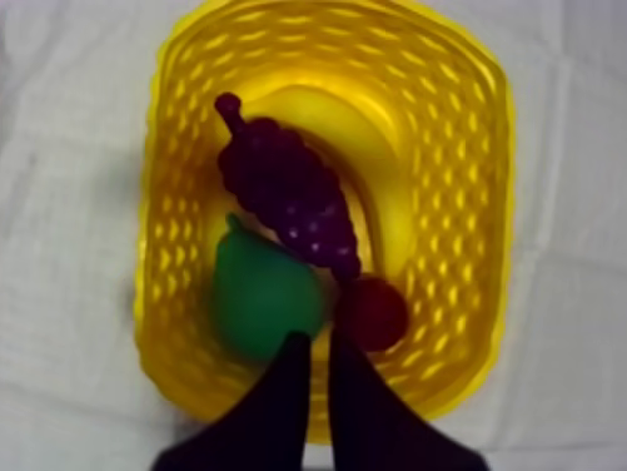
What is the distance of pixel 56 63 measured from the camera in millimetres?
286

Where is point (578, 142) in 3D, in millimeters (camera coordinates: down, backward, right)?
(-76, -347, 214)

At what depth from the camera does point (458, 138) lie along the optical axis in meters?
0.273

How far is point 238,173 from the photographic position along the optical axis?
26.1cm

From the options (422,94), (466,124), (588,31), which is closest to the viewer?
(466,124)

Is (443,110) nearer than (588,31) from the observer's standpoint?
Yes

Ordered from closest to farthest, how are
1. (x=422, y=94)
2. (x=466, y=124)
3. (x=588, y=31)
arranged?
1. (x=466, y=124)
2. (x=422, y=94)
3. (x=588, y=31)

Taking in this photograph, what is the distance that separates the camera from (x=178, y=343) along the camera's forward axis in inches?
9.22

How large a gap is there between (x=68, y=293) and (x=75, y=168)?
0.269 feet

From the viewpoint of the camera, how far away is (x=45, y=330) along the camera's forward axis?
11.37 inches

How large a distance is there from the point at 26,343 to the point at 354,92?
28.0 centimetres

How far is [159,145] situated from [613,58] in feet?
1.258

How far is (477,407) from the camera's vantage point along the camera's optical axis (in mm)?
336

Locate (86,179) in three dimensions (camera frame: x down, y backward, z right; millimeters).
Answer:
(-36, -292, -148)

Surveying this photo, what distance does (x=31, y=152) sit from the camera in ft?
0.936

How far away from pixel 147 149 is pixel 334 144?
132mm

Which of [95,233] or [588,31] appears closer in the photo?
[95,233]

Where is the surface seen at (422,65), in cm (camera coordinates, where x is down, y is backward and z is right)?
(-9.9, -26.5, 6.2)

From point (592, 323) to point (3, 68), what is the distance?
1.632ft

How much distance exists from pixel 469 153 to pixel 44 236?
0.273 metres

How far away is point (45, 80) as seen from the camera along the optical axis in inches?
11.22

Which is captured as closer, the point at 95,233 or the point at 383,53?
the point at 383,53

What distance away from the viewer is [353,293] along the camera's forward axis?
0.288 meters
